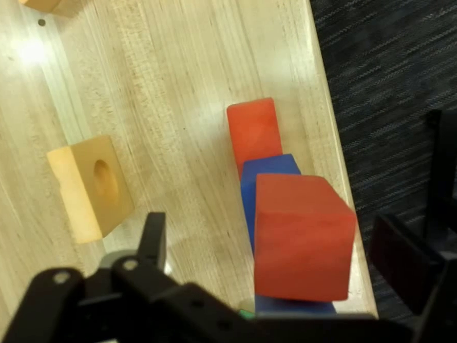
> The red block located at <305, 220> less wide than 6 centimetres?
yes
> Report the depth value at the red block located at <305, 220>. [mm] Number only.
147
